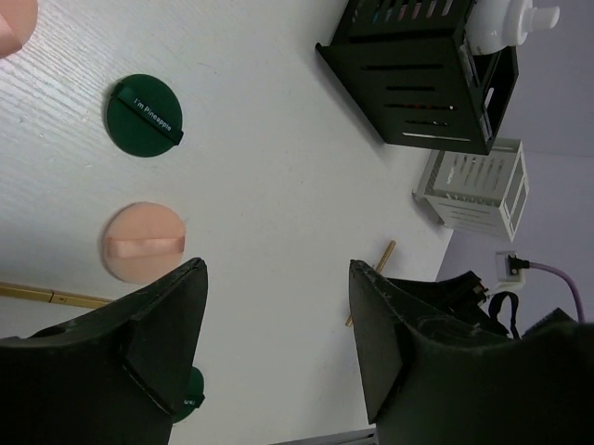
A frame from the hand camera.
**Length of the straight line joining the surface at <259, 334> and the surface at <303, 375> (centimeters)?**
Approx. 12.6 cm

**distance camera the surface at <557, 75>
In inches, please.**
Approx. 24.4 in

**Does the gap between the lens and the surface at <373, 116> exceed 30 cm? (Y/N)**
Y

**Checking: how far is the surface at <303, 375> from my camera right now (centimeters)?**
Approx. 47.2 cm

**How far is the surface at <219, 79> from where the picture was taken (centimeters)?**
Approx. 27.6 cm

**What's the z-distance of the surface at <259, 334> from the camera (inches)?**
Approx. 15.2 in

